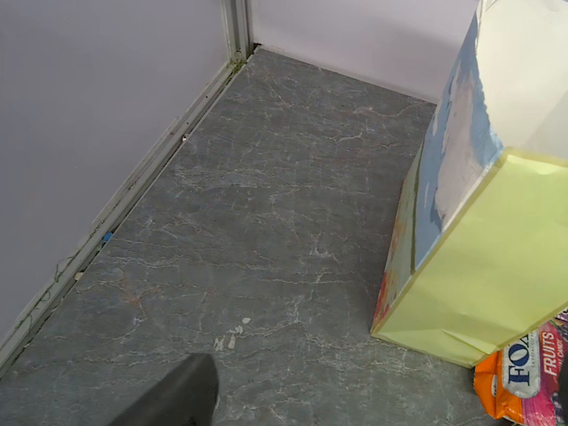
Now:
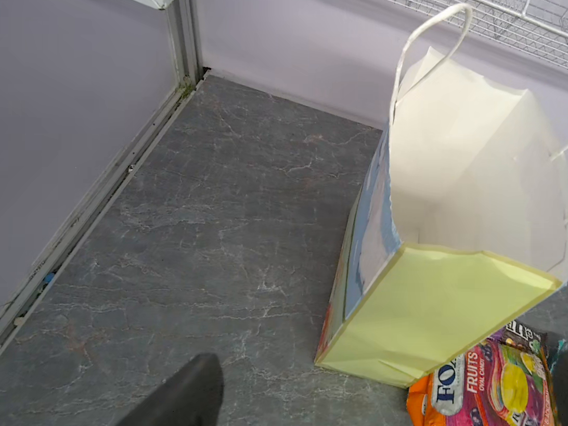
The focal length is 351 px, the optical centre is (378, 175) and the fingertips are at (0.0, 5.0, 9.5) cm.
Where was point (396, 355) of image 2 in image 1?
[467, 321]
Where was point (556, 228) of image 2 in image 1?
out of view
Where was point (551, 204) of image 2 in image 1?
out of view
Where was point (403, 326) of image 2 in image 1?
[483, 279]
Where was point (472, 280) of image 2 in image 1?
out of view
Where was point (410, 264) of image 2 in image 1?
[511, 179]
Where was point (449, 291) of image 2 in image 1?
[552, 223]
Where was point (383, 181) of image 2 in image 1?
[470, 94]
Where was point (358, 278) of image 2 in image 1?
[434, 216]
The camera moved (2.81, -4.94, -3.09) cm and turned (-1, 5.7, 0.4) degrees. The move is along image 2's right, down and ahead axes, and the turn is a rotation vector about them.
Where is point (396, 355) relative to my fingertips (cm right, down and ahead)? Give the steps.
In image 1: (467, 321)
Lens distortion: small, but non-square pixels can throw off triangulation
Depth ~ 32.5 cm
Right of the camera ~ 1.6 cm
Down from the camera ~ 15.6 cm
Offset = (right, down, depth) - fingertips = (1.6, 15.6, 32.5) - (0.0, 5.0, 9.5) = (1.6, 10.6, 23.0) cm
Between the fingers? no
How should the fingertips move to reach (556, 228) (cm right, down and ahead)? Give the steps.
In image 1: out of view, so can't triangulate
Depth ~ 27.4 cm
Right of the camera ~ 13.8 cm
Down from the camera ~ 3.8 cm
Offset = (right, down, depth) - fingertips = (13.8, 3.8, 27.4) - (0.0, 5.0, 9.5) = (13.8, -1.2, 17.9) cm
Between the fingers? no
